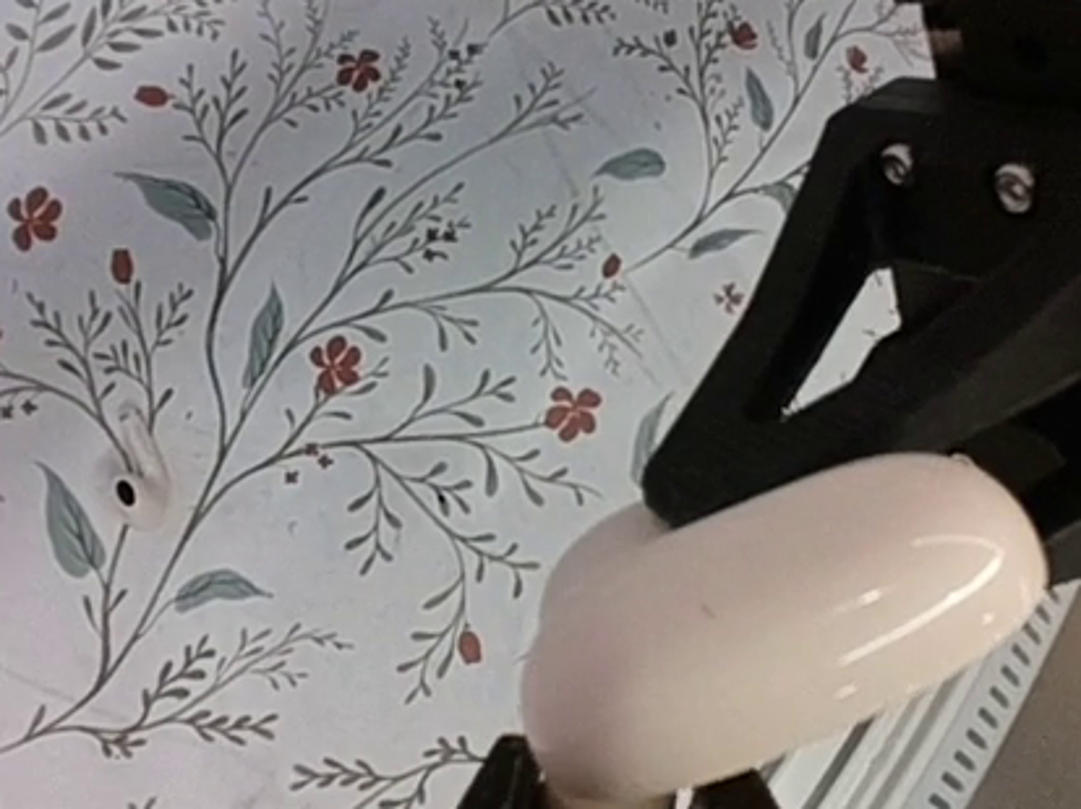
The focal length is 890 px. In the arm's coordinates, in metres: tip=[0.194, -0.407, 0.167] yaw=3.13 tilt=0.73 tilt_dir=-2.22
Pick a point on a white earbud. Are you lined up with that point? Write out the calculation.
White earbud: at (732, 640)
Where the gripper would land, going straight down: (619, 767)
Offset right in the image ≈ -0.005 m (as if seen from straight overhead; perspective puts the point's pixel right of the landing spot)
Offset up in the image ≈ 0.022 m
Image right, in the arm's axes = (cos(yaw), sin(yaw)) = (cos(3.13), sin(3.13)) = (-1.000, 0.012)
Image up, in the arm's axes = (-sin(yaw), cos(yaw)) = (-0.012, -1.000)
Move = offset right · image right + offset up · image up = -0.005 · (-1.000, 0.012) + 0.022 · (-0.012, -1.000) = (0.005, -0.022) m
Target = tip + move = (0.194, -0.407) + (0.005, -0.022) = (0.199, -0.429) m
Length of the move = √(0.005² + (-0.022)²) = 0.023 m
Lined up (within 0.02 m)? 0.023 ≥ 0.02, so no
